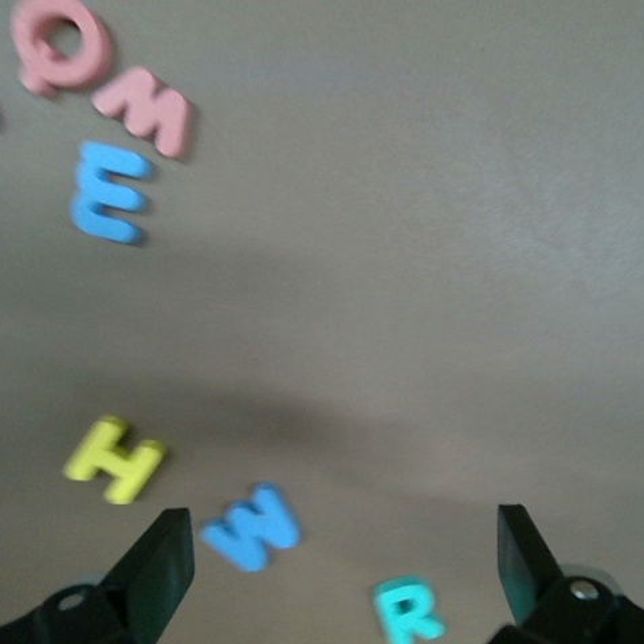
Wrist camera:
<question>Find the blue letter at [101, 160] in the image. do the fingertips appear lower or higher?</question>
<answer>Lower</answer>
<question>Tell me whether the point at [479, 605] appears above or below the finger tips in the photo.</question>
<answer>Below</answer>
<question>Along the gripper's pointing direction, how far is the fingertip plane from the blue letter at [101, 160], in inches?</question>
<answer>2.4 inches</answer>
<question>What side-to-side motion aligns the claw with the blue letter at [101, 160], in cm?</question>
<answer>Left: 10.3 centimeters</answer>
